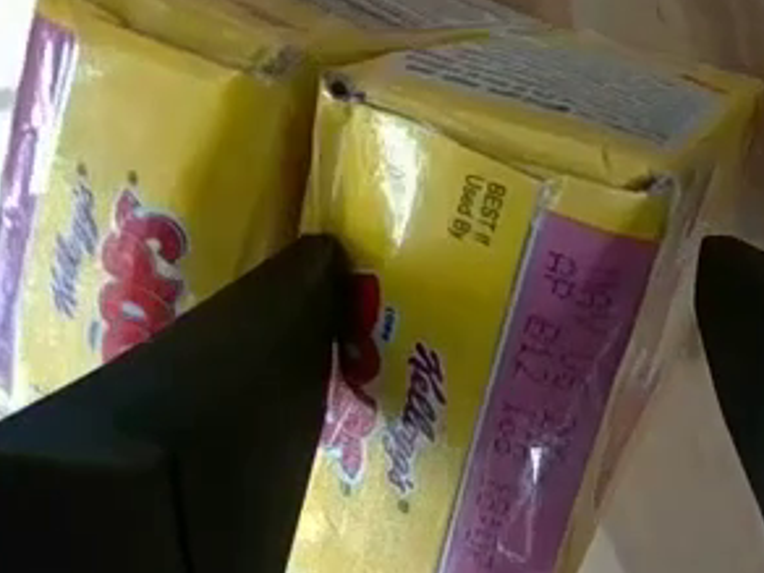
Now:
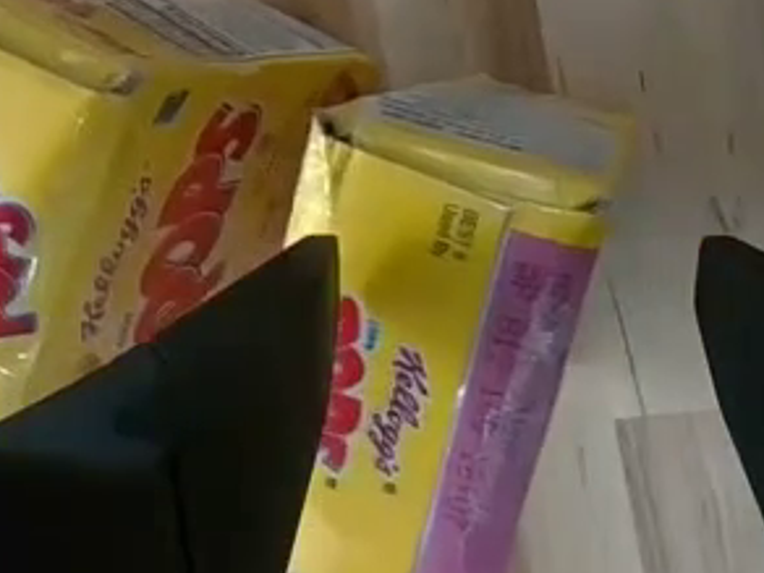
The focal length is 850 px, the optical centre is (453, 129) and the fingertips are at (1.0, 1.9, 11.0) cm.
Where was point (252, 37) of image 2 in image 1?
[426, 9]
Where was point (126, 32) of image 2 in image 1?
[279, 4]
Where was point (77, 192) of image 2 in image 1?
[230, 196]
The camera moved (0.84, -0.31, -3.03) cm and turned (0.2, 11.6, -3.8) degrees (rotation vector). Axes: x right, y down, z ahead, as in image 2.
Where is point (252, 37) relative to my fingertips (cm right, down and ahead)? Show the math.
Match in image 1: (426, 9)
Lens distortion: small
Without the rotation = (426, 9) rotated by (-0.2, -11.6, 3.8) degrees = (259, 2)
Disparity in y = 2 - 37 = -35 px
Pixels from centre = 2 - 129 = -127 px
Depth = (focal length · move down - pixels from centre · move ahead) / disparity = (850 · (-0.31) - (-127) · (-3.03)) / (-35) = (-263.5 - 384.81) / (-35) = -648.31 / (-35) = 18.5 cm
Right of the camera = (x - centre x) · depth / focal length = (252 - 453) · 18.5 / 850 = -4.4 cm
Down from the camera = (y - centre y) · depth / focal length = (37 - 129) · 18.5 / 850 = -2.0 cm
Offset = (right, down, depth) - fingertips = (-4.4, -2.0, 18.5) - (1.0, 1.9, 11.0) = (-5.4, -3.9, 7.5) cm
Between the fingers? no
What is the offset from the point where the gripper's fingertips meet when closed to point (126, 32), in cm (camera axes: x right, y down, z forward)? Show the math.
Match in image 1: (279, 4)
Lens distortion: small
Without the rotation = (279, 4) rotated by (-0.2, -11.6, 3.8) degrees = (99, -19)
Disparity in y = -19 - 32 = -51 px
Pixels from centre = -19 - 129 = -148 px
Depth = (focal length · move down - pixels from centre · move ahead) / disparity = (850 · (-0.31) - (-148) · (-3.03)) / (-51) = (-263.5 - 448.44) / (-51) = -711.94 / (-51) = 14.0 cm
Right of the camera = (x - centre x) · depth / focal length = (126 - 453) · 14.0 / 850 = -5.4 cm
Down from the camera = (y - centre y) · depth / focal length = (32 - 129) · 14.0 / 850 = -1.6 cm
Offset = (right, down, depth) - fingertips = (-5.4, -1.6, 14.0) - (1.0, 1.9, 11.0) = (-6.4, -3.5, 3.0) cm
Between the fingers? no
